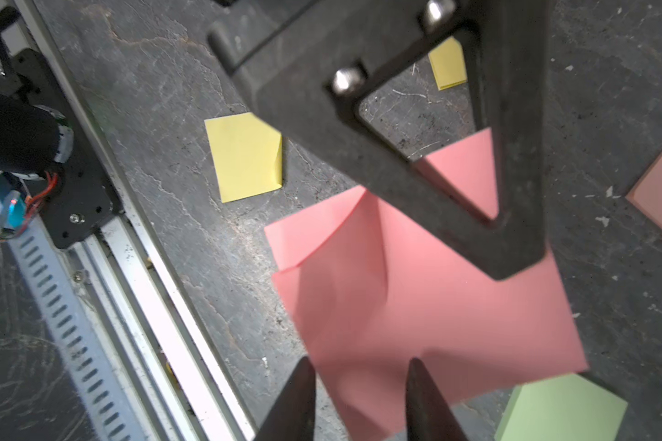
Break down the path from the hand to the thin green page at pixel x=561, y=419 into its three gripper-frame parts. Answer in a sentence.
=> Using the gripper's own axes, the move from the fingertips to the thin green page at pixel x=561, y=419 is 16 centimeters to the right, 18 centimeters down and 9 centimeters forward.
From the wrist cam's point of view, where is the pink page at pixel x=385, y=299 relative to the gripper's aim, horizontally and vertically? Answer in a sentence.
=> Getting the TCP in line with the pink page at pixel x=385, y=299 takes 1 centimeter to the right and 2 centimeters up.
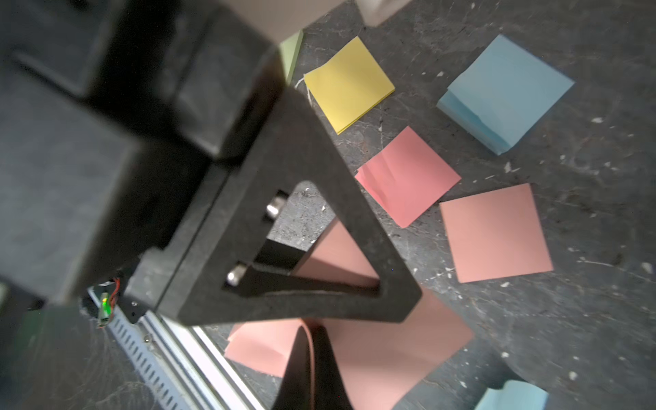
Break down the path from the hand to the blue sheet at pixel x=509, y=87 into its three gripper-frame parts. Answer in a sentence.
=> Using the gripper's own axes, the move from the fingertips to the blue sheet at pixel x=509, y=87 is 18 centimeters to the right, 8 centimeters up and 18 centimeters forward.
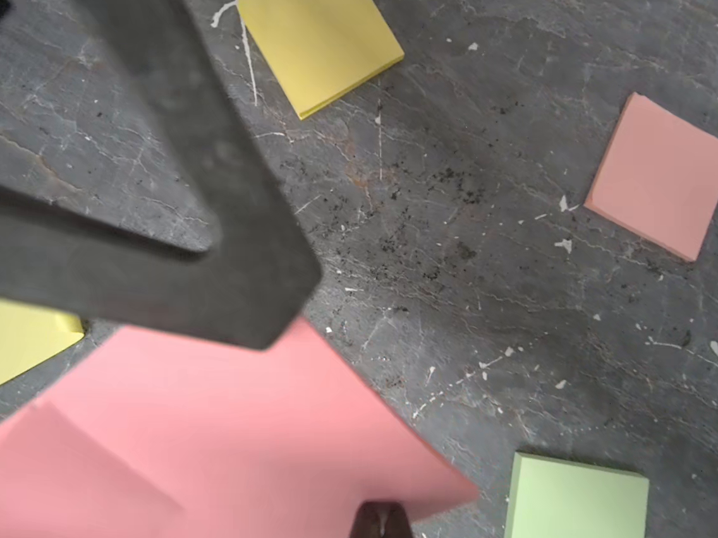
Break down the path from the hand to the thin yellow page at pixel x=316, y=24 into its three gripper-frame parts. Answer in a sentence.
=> Using the gripper's own axes, the move from the fingertips to the thin yellow page at pixel x=316, y=24 is 5 centimeters to the left, 10 centimeters up and 24 centimeters forward.
